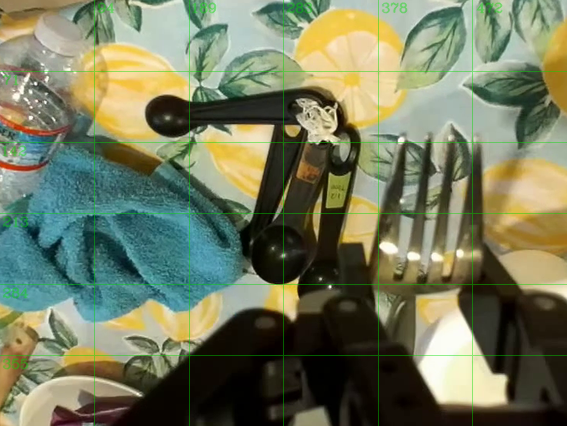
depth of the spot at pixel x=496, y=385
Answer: approximately 314 millimeters
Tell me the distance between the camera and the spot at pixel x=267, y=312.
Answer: approximately 122 millimeters
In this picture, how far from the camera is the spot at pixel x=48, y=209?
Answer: approximately 399 millimeters
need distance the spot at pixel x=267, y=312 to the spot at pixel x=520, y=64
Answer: approximately 267 millimeters
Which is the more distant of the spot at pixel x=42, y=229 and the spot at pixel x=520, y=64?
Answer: the spot at pixel x=42, y=229
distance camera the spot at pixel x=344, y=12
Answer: approximately 338 millimeters
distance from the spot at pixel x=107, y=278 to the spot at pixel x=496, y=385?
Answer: approximately 281 millimeters
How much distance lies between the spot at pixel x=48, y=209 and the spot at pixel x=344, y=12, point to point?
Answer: approximately 238 millimeters
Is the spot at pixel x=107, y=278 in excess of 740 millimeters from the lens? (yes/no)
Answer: no
